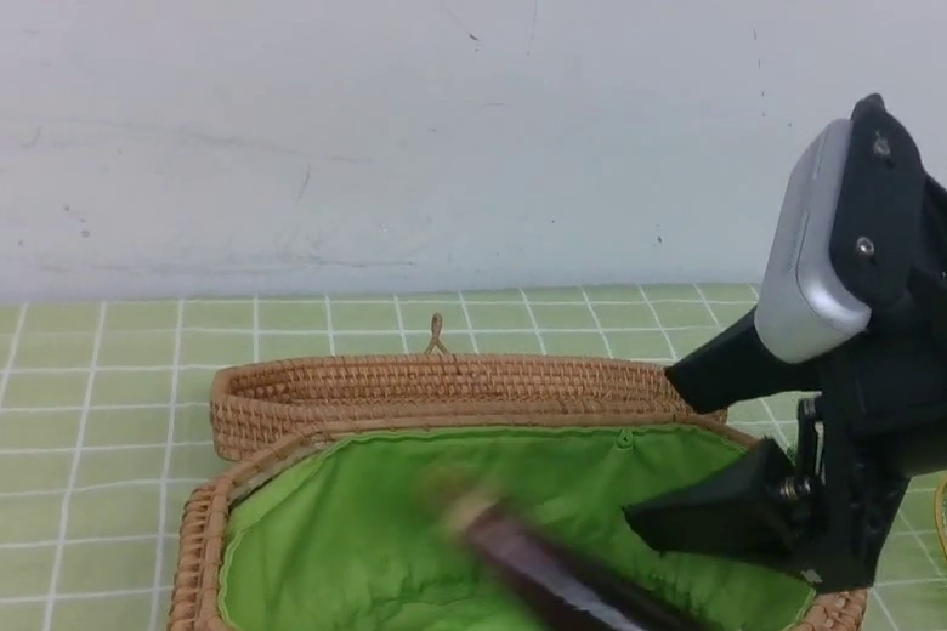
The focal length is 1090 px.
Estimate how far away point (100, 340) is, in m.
0.719
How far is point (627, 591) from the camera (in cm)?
50.5
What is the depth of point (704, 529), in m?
0.376
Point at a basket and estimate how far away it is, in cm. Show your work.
Pixel: (287, 396)
Endpoints: (210, 399), (611, 359)
Apparent size = √((611 - 210)² + (399 - 359)²) = 403 px
Physical size ≈ 22.2 cm
Depth = focal length × physical size / apparent size = 1090 × 22.2 / 403 = 60.0 cm
